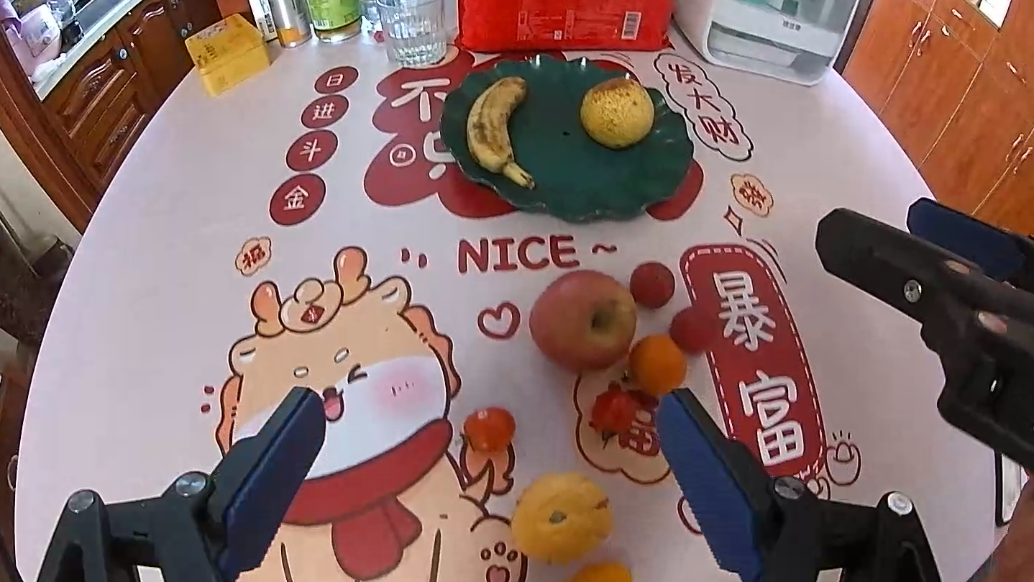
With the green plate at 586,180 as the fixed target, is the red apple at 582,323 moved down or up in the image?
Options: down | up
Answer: up
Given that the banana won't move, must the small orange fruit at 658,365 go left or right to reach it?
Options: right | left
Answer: left
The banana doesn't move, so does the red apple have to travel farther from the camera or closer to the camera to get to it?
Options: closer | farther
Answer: farther
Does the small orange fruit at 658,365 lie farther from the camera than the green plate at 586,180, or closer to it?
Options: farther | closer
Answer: closer
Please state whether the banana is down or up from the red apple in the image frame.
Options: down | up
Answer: up
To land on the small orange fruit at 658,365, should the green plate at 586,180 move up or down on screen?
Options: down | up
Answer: down
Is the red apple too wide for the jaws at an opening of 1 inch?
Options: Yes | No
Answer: Yes
